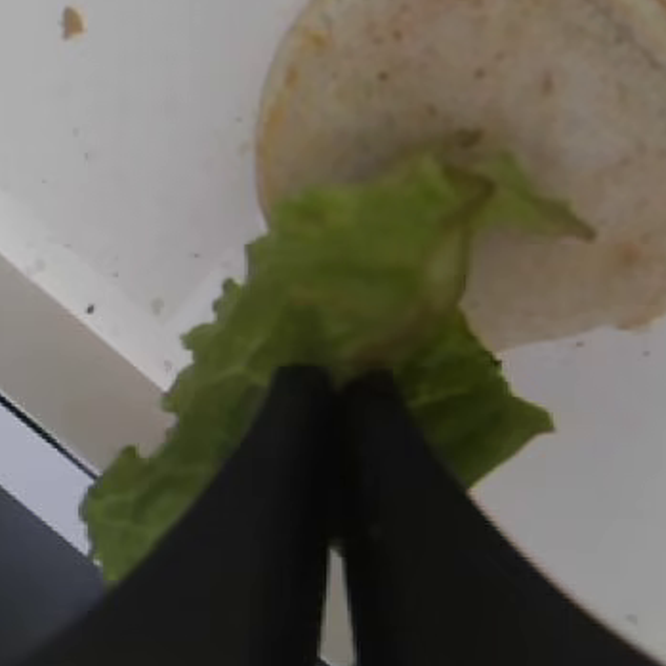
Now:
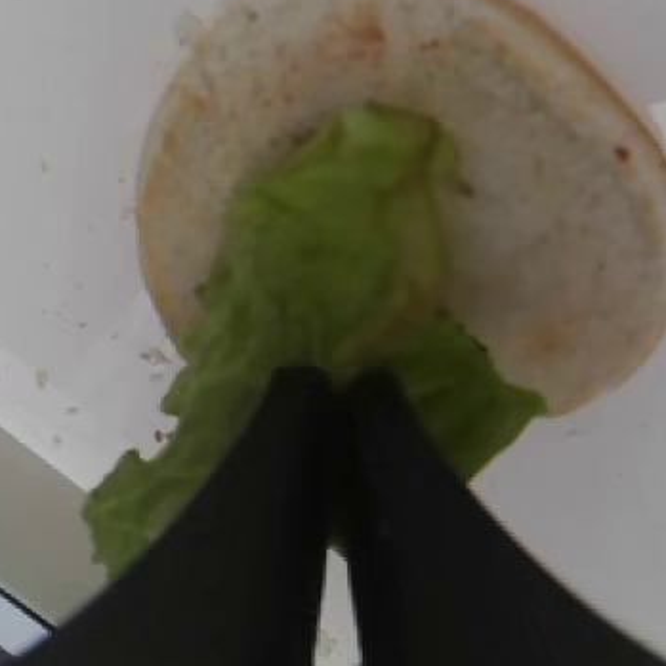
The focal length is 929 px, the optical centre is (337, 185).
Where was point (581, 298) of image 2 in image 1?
[658, 216]
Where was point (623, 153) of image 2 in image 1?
out of view
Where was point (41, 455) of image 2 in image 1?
[152, 379]
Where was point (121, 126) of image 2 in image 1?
[242, 69]
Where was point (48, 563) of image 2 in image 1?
hidden
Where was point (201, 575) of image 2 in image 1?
on the gripper
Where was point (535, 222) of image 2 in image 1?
[618, 144]
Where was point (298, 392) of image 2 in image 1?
on the gripper
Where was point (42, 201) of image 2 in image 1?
[168, 139]
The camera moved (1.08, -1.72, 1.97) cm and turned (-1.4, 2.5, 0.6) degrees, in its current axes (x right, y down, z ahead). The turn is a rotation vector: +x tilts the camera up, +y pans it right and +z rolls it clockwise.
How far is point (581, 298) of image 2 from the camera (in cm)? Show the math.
Same point in image 1: (658, 216)
Lens distortion: small
Without the rotation = (658, 216) rotated by (1.4, -2.5, -0.6) degrees = (613, 190)
Disparity in y = 190 - 298 = -108 px
Pixels from centre = 190 - 185 = 5 px
Depth = (focal length * move down - pixels from centre * move ahead) / disparity = (929 * (-1.72) - 5 * 1.97) / (-108) = (-1597.88 - 9.85) / (-108) = -1607.73 / (-108) = 14.9 cm
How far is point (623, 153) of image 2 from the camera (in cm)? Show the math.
Same point in image 1: out of view, so can't triangulate
Depth by eye: about 13.6 cm
